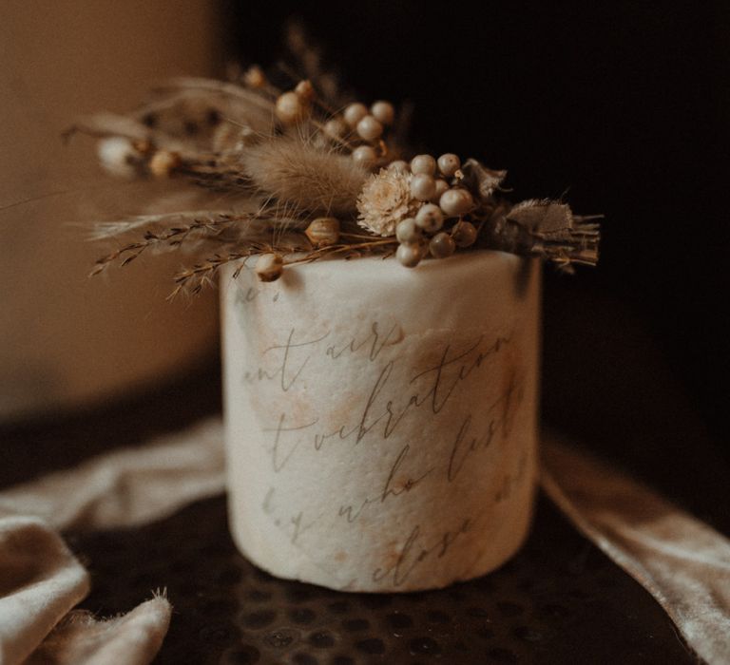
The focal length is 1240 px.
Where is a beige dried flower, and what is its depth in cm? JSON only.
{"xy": [386, 201], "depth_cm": 40.1}
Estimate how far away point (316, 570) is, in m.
0.427
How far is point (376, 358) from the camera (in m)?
0.404
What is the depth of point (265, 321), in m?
0.416
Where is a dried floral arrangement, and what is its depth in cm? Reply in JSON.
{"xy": [312, 181], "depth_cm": 41.4}
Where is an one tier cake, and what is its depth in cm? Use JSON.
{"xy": [381, 419], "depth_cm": 40.8}
